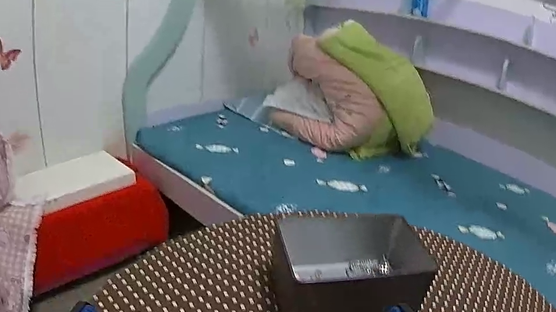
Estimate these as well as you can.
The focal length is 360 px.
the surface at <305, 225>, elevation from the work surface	5.8cm
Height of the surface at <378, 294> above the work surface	4.4cm
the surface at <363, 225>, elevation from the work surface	5.5cm
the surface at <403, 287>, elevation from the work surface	5.0cm
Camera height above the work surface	25.5cm
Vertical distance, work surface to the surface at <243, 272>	0.0cm
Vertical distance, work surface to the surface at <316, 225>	5.8cm
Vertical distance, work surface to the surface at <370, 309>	2.5cm
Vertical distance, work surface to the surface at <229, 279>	0.0cm
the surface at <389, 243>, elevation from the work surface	3.0cm
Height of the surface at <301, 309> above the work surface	3.5cm
